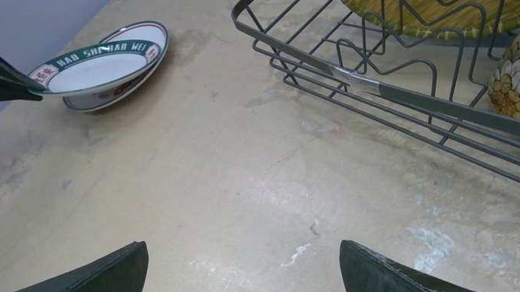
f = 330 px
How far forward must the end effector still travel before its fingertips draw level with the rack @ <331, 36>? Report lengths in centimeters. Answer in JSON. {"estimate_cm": 32.2}
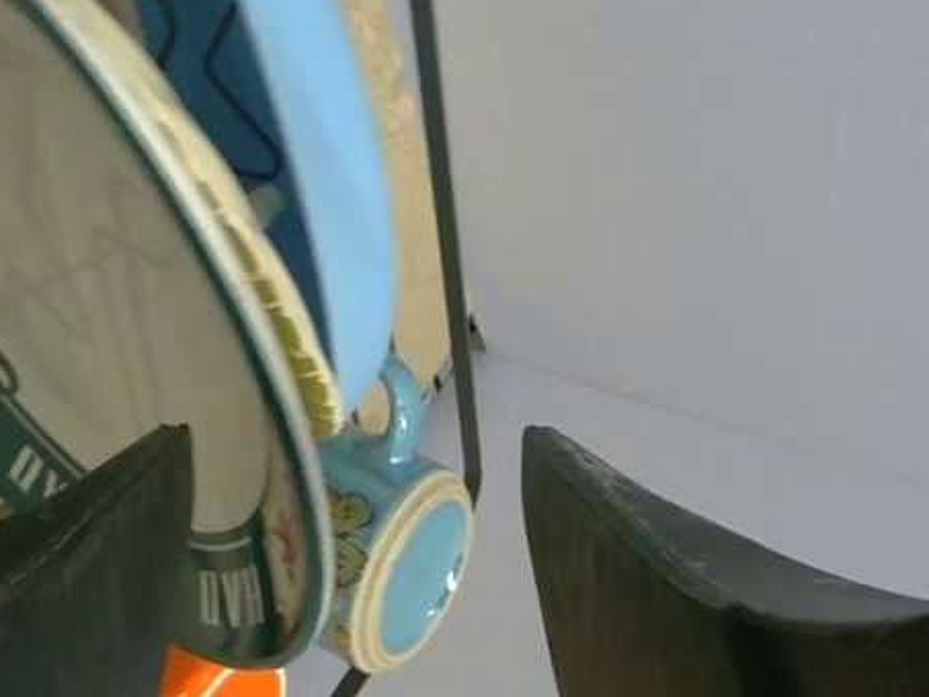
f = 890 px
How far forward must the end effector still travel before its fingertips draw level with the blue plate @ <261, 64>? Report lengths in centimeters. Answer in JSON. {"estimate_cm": 6.7}
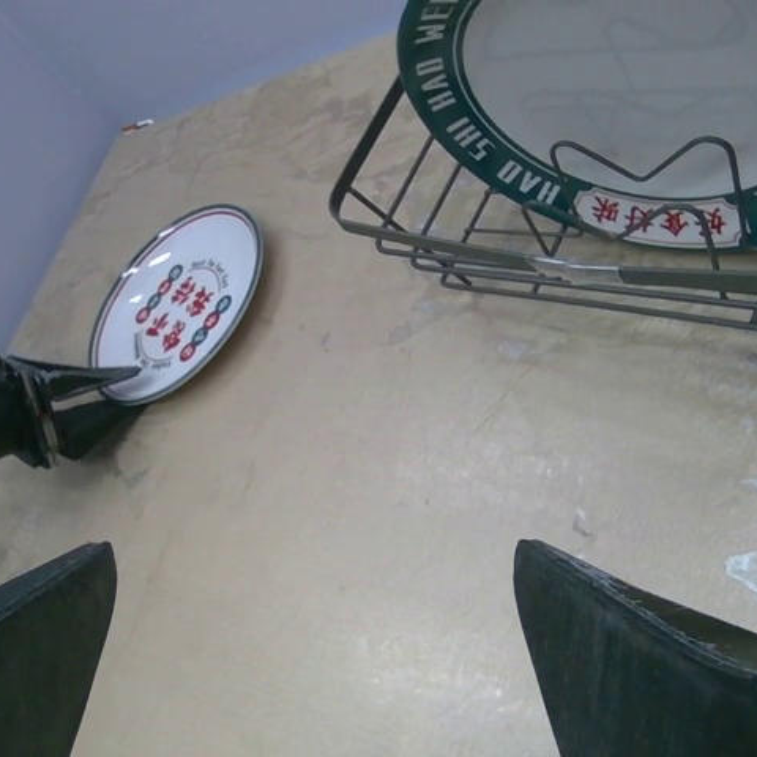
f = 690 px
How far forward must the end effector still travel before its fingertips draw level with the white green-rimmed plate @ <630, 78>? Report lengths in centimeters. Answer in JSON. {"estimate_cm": 20.8}
